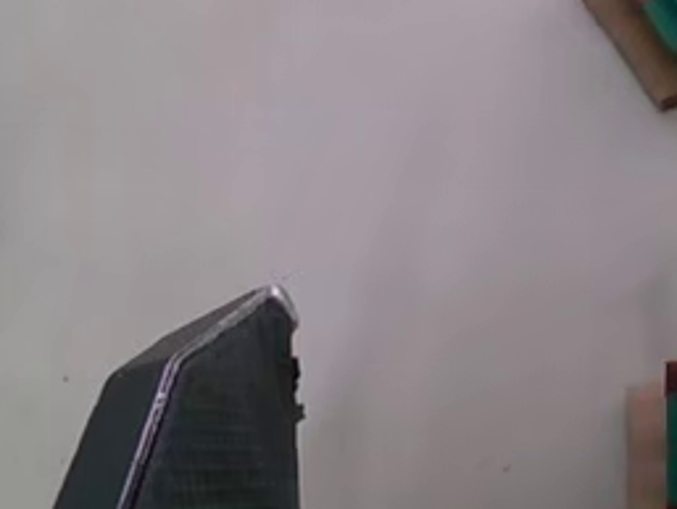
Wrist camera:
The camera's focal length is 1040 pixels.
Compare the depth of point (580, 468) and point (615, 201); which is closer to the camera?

point (580, 468)

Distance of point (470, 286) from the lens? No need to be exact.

15 centimetres

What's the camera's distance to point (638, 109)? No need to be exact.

16 centimetres

